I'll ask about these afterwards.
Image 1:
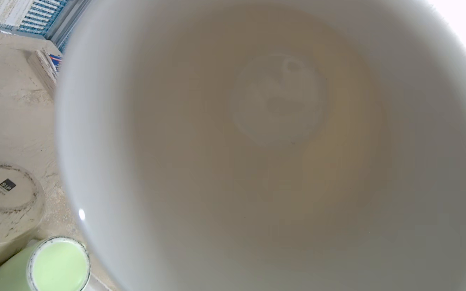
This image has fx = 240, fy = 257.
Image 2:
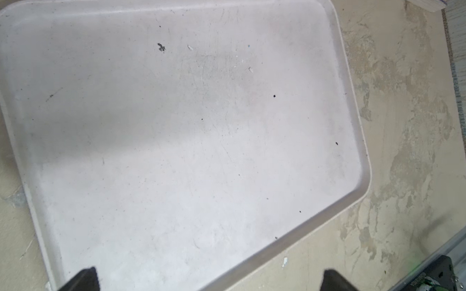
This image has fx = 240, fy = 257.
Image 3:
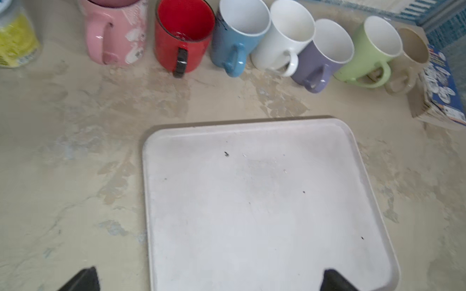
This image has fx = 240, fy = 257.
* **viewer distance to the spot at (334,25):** 434 mm
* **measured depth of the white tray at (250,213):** 364 mm
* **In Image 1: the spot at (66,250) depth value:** 226 mm
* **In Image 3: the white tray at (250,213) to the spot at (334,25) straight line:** 344 mm
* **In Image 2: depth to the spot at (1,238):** 159 mm
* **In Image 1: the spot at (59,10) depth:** 579 mm
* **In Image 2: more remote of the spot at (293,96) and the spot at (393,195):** the spot at (393,195)
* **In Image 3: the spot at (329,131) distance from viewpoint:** 464 mm
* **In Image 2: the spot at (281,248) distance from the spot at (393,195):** 242 mm
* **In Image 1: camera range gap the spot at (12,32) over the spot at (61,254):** 279 mm
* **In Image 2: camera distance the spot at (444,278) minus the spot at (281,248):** 188 mm
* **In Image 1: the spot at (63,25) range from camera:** 604 mm
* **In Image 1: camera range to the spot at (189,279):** 70 mm
